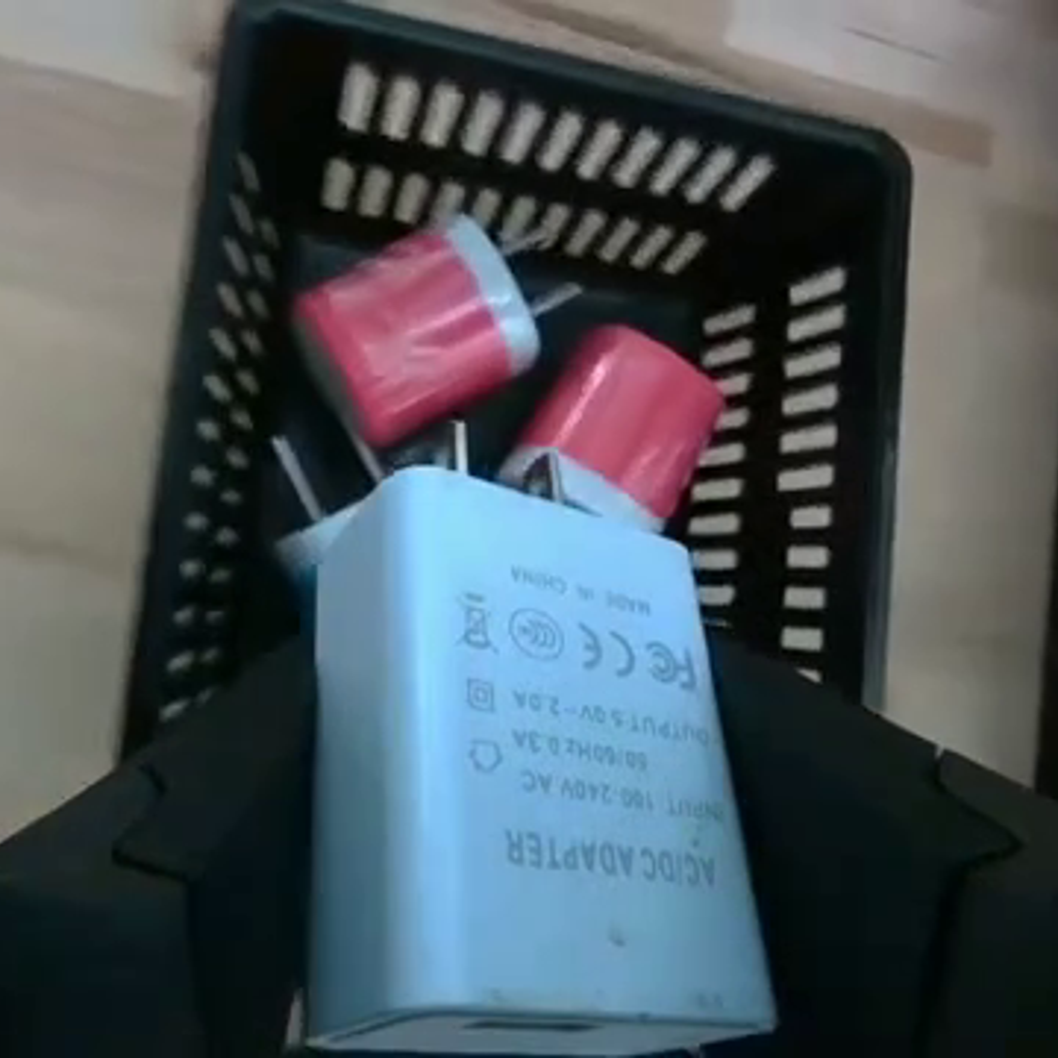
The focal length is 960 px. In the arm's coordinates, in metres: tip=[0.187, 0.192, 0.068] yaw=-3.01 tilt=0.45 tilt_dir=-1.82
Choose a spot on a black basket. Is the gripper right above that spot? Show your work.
Black basket: at (718, 207)
Where the gripper would land: (529, 686)
Error right in the image: about 0.050 m
Error up in the image: about 0.079 m
Image right, in the arm's axes = (cos(yaw), sin(yaw)) = (cos(-3.01), sin(-3.01)) = (-0.991, -0.131)
Image up, in the arm's axes = (-sin(yaw), cos(yaw)) = (0.131, -0.991)
Move = error right * image right + error up * image up = 0.050 * (-0.991, -0.131) + 0.079 * (0.131, -0.991) = (-0.039, -0.085) m
Target = tip + move = (0.187, 0.192) + (-0.039, -0.085) = (0.148, 0.107) m
Length of the move = sqrt((-0.039)^2 + (-0.085)^2) = 0.094 m
Lined up (within 0.02 m)? 0.094 >= 0.02, so no
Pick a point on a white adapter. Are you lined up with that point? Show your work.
White adapter: at (536, 927)
Where the gripper would land: (529, 686)
Error right in the image: about -0.009 m
Error up in the image: about -0.016 m
Image right, in the arm's axes = (cos(yaw), sin(yaw)) = (cos(-3.01), sin(-3.01)) = (-0.991, -0.131)
Image up, in the arm's axes = (-sin(yaw), cos(yaw)) = (0.131, -0.991)
Move = error right * image right + error up * image up = -0.009 * (-0.991, -0.131) + (-0.016) * (0.131, -0.991) = (0.007, 0.017) m
Target = tip + move = (0.187, 0.192) + (0.007, 0.017) = (0.194, 0.209) m
Length of the move = sqrt(0.007^2 + 0.017^2) = 0.018 m
Lined up (within 0.02 m)? 0.018 < 0.02, so yes
